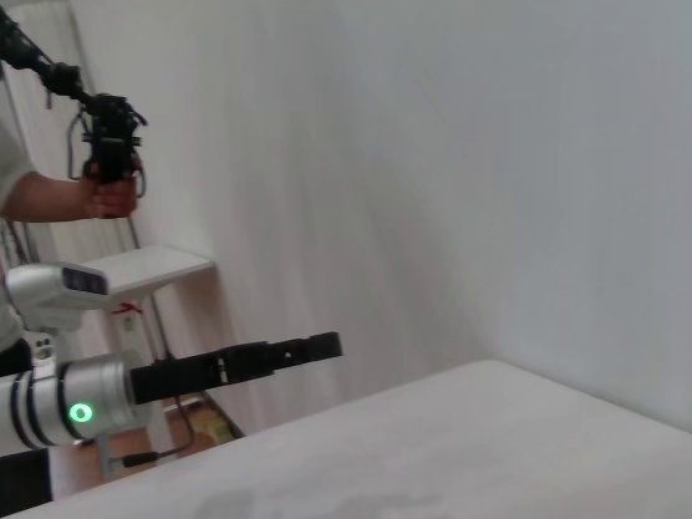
1. Order the spot at pixel [431, 138] and the spot at pixel [268, 276] by distance to the camera: which is closest?
the spot at pixel [431, 138]
2. Camera distance of the spot at pixel [201, 158]?
approx. 1.89 metres
3. How far does the spot at pixel [326, 54] lie from the point of view of this shot?
approx. 1.11 metres
4. For this image, determine the depth of the spot at pixel [214, 499].
approx. 0.73 metres
5. Of the two, the spot at pixel [271, 321] and the spot at pixel [240, 39], which one is farther back?
the spot at pixel [271, 321]
